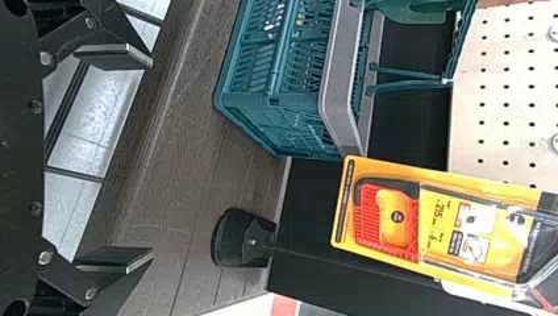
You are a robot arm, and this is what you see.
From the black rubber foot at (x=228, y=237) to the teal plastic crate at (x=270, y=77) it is 8 inches.
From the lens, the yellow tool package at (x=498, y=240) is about 12 inches away.
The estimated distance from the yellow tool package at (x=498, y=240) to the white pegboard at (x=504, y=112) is 8 inches.
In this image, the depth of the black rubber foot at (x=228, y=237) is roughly 14 inches.
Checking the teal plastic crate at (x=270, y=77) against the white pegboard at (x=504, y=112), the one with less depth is the teal plastic crate.
